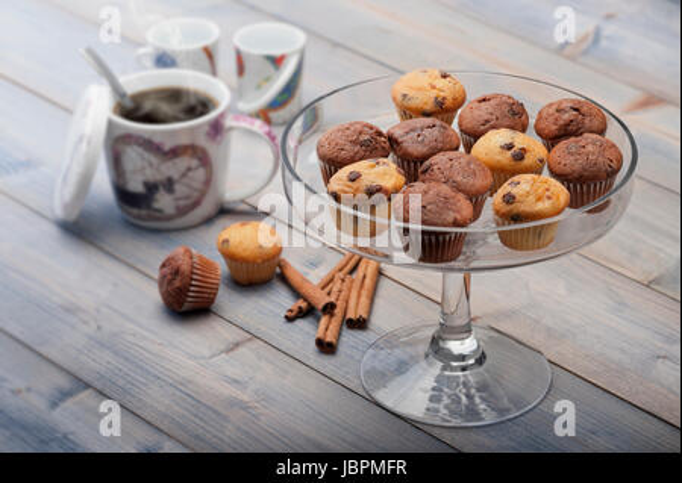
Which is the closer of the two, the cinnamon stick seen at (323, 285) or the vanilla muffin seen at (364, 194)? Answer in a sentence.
Weighing the cinnamon stick seen at (323, 285) against the vanilla muffin seen at (364, 194) for camera distance, the nearer is the vanilla muffin.

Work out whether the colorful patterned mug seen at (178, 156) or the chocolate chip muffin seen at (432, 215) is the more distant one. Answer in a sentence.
Comparing the chocolate chip muffin seen at (432, 215) and the colorful patterned mug seen at (178, 156), the more distant object is the colorful patterned mug.

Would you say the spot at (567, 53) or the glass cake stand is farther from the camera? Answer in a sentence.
Measured from the camera, the farther of the spot at (567, 53) and the glass cake stand is the spot at (567, 53).

